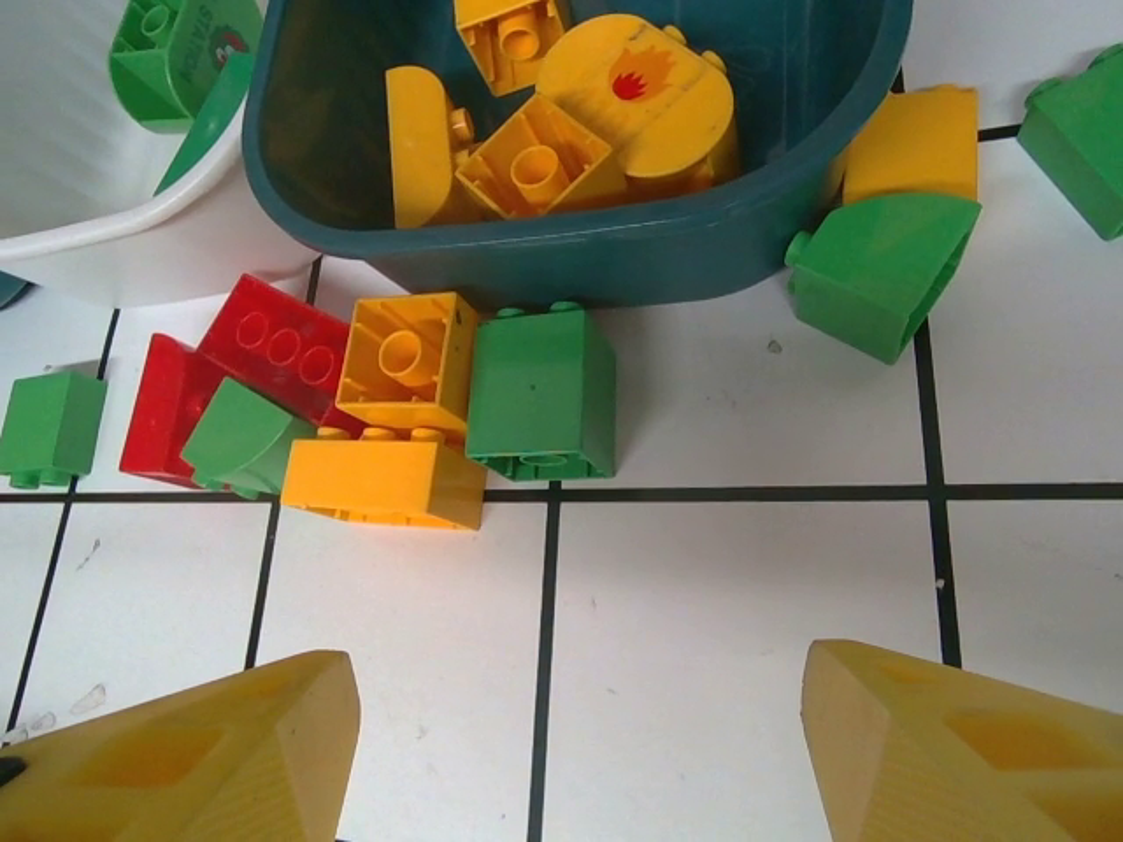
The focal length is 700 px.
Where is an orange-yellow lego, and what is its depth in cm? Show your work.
Position in the image: (418, 481)
Opposite edges: (288, 468), (484, 482)
Span in pixels = √((484 - 288)² + (482 - 468)²) = 196 px
True span ≈ 5.5 cm
Depth = focal length · true span / span in pixels = 700 · 5.5 / 196 = 19.6 cm
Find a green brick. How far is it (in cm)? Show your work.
Position in the image: (544, 369)
Opposite edges: (472, 392), (615, 392)
Span in pixels = 615 - 472 = 143 px
True span ≈ 4.0 cm
Depth = focal length · true span / span in pixels = 700 · 4.0 / 143 = 19.6 cm
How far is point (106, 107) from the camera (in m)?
0.310
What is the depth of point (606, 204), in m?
0.184
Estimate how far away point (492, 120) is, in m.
0.241
